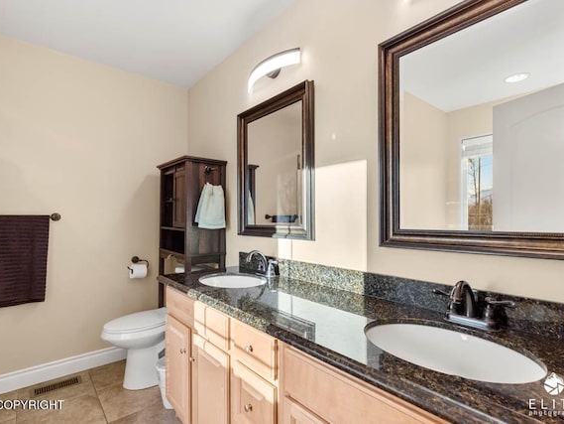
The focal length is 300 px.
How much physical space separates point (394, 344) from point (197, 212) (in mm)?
1548

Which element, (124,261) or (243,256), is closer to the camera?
(243,256)

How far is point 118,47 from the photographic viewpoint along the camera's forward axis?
217cm

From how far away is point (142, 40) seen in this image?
209 cm

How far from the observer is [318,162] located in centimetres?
160

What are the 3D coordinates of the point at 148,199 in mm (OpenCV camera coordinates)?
(-1224, -117, 2666)

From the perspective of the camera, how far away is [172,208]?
2.42 meters

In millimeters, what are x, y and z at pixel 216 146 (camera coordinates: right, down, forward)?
(-542, -538, 2428)

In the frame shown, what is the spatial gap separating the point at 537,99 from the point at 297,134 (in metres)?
1.04

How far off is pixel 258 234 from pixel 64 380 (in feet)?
6.02

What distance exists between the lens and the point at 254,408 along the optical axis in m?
1.10

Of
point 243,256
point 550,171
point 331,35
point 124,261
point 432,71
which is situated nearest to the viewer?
point 550,171

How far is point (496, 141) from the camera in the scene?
1.03 meters

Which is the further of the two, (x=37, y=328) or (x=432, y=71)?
(x=37, y=328)

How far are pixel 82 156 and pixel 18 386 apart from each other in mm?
1724

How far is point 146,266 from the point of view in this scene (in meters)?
2.52

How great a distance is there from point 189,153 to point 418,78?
216cm

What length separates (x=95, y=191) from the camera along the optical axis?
2.39 meters

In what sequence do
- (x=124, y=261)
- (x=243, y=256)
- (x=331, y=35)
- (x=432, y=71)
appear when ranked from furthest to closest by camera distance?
1. (x=124, y=261)
2. (x=243, y=256)
3. (x=331, y=35)
4. (x=432, y=71)

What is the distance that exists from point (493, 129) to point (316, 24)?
107 centimetres

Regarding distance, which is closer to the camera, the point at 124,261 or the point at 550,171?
the point at 550,171

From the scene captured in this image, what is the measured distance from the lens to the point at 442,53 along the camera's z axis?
117 cm

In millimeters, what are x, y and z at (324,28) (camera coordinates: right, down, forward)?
(222, -967, 1580)
